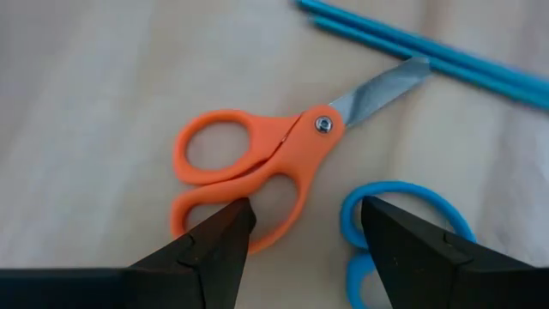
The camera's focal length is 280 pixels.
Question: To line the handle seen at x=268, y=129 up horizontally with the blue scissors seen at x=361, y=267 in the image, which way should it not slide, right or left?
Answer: left

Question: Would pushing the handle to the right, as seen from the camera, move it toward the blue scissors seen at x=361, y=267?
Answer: yes

